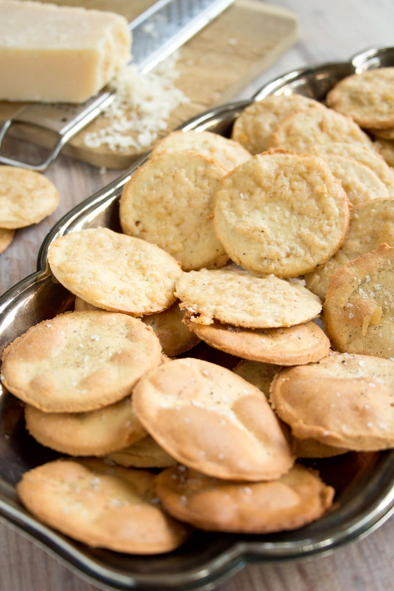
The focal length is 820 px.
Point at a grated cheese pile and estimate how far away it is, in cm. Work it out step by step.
Position in the image: (139, 107)
Edge pixels: (98, 146), (177, 53)
Apparent size = sqrt((177 - 98)**2 + (146 - 53)**2) = 122 px
Actual size ~ 6.3 cm
Distance from the camera = focal length * actual size / apparent size = 820 * 6.3 / 122 = 42.3 cm
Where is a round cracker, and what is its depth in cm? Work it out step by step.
Position in the image: (244, 501)
Edge pixels: (159, 497), (331, 503)
Apparent size = sqrt((331 - 159)**2 + (503 - 497)**2) = 172 px
Actual size ~ 5.2 cm
Distance from the camera = focal length * actual size / apparent size = 820 * 5.2 / 172 = 24.8 cm
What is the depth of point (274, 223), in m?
0.320
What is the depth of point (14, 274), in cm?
35.7
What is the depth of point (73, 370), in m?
0.273
